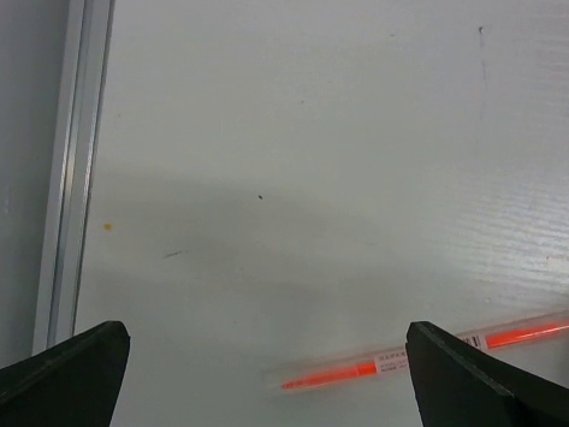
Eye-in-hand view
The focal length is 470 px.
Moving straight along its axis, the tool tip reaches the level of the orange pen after 3 centimeters.
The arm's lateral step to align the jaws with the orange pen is 11 centimeters to the right.
